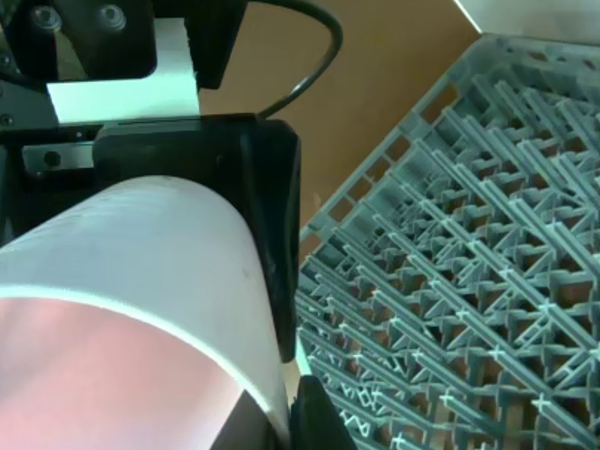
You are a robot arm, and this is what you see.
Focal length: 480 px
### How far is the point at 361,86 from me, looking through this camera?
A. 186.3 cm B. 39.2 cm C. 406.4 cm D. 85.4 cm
D

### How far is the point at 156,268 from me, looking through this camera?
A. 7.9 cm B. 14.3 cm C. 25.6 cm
A

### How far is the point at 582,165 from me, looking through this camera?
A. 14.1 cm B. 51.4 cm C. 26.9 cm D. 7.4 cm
B

